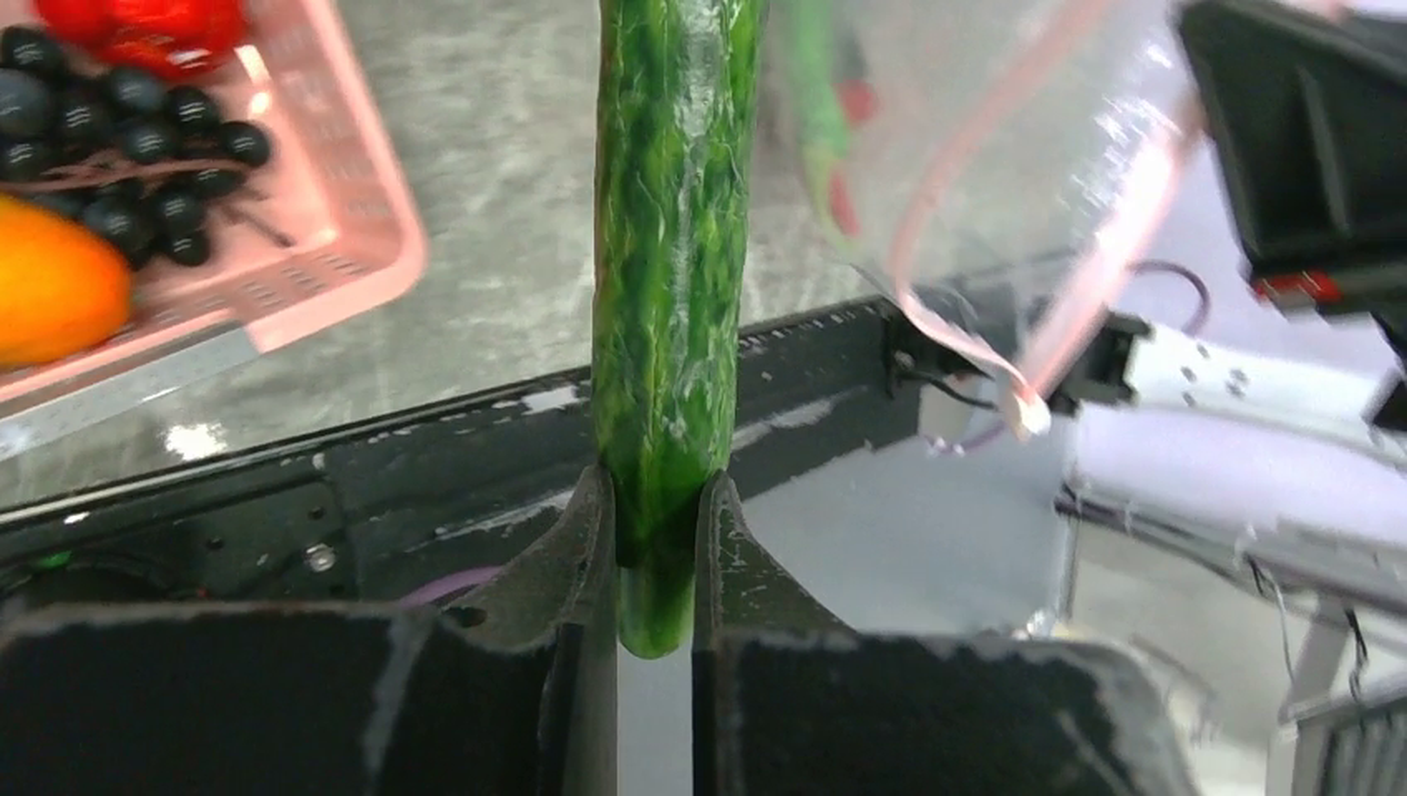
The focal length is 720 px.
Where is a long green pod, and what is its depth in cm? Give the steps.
Pixel: (672, 249)
Edge pixels: (593, 326), (737, 331)
Size in the image = sqrt((737 - 593)^2 + (331 - 326)^2) = 144 px
Actual size: about 2.6 cm
Depth = focal length * actual size / size in the image = 720 * 2.6 / 144 = 13.0 cm
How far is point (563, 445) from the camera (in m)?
0.409
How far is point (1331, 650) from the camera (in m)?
0.706
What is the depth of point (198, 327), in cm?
24.9
